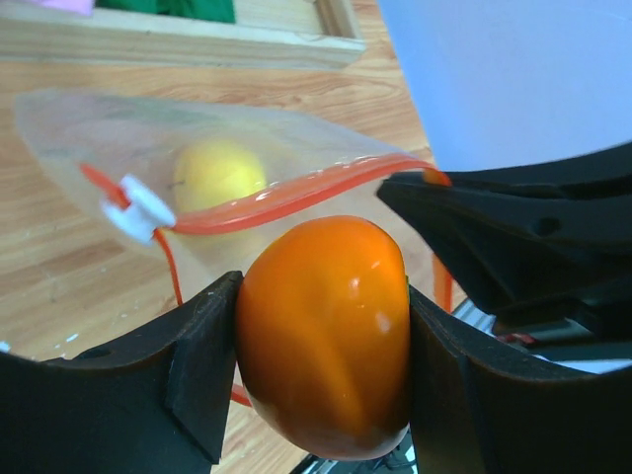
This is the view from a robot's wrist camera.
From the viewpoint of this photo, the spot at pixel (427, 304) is 11.7 cm away.
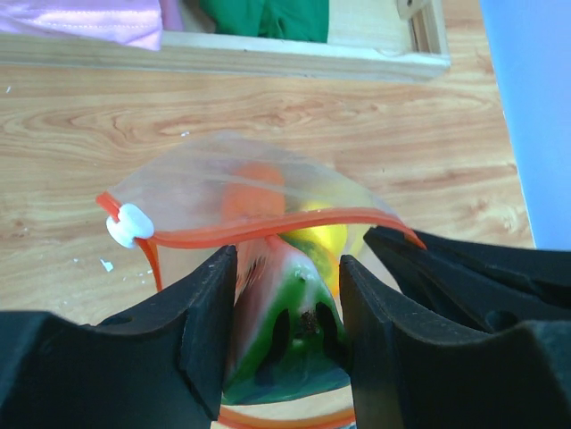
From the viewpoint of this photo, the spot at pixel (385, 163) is 48.0 cm away.
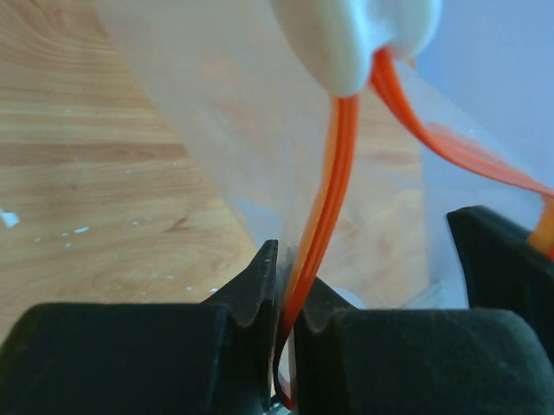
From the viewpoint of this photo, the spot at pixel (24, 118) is 21.4 cm away.
